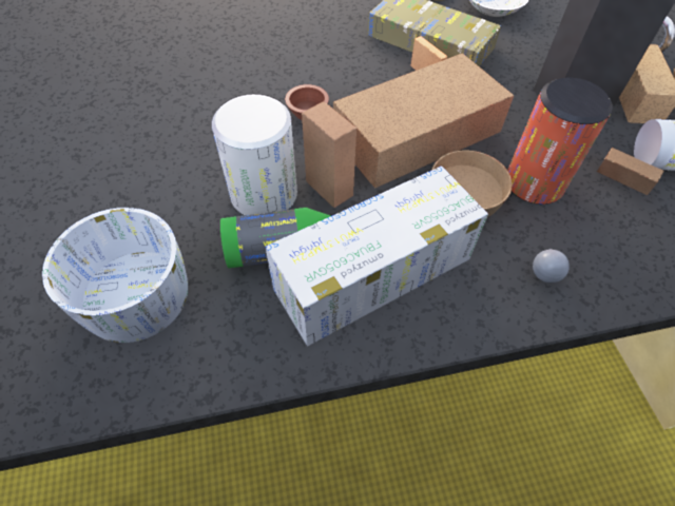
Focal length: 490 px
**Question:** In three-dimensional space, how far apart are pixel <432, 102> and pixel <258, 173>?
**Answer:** Roughly 0.224 m

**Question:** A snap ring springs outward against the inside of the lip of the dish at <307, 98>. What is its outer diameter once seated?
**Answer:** Roughly 0.045 m

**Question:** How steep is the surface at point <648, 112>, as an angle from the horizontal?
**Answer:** Roughly 90 degrees

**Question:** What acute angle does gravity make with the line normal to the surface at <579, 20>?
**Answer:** Roughly 90 degrees

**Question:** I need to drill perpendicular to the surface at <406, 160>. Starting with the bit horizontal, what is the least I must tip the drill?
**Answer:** Roughly 0 degrees

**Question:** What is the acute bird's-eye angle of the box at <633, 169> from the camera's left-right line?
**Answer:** Roughly 38 degrees

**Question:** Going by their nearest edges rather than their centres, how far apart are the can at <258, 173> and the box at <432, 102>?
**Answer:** Roughly 0.076 m

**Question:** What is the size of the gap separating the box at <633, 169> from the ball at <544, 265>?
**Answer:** Roughly 0.154 m

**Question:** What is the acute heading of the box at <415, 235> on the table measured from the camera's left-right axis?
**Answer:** Roughly 31 degrees

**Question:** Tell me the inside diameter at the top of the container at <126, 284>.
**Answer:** Roughly 0.103 m

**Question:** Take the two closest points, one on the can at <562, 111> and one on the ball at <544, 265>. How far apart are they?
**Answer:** Roughly 0.074 m

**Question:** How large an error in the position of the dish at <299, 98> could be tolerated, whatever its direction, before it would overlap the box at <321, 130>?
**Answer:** Roughly 0.079 m

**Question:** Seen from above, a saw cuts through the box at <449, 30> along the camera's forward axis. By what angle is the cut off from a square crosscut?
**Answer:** Roughly 34 degrees

